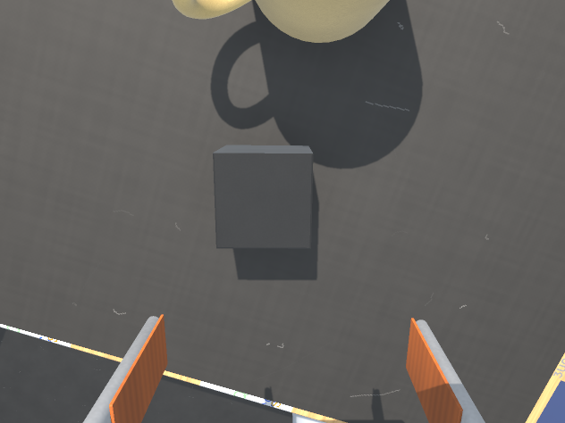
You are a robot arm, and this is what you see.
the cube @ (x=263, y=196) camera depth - 22 centimetres
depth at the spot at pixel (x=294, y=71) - 26 centimetres
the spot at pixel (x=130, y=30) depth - 25 centimetres
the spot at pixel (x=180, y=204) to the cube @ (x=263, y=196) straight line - 8 centimetres
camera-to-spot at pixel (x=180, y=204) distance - 28 centimetres
